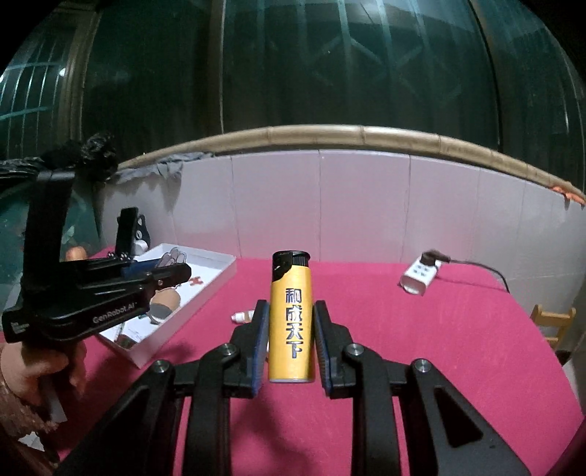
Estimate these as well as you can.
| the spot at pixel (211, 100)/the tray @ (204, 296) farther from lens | spot at pixel (211, 100) |
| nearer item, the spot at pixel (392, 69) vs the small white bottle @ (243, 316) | small white bottle @ (243, 316) |
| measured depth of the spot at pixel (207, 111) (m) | 0.54 |
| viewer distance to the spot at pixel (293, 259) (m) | 0.12 |
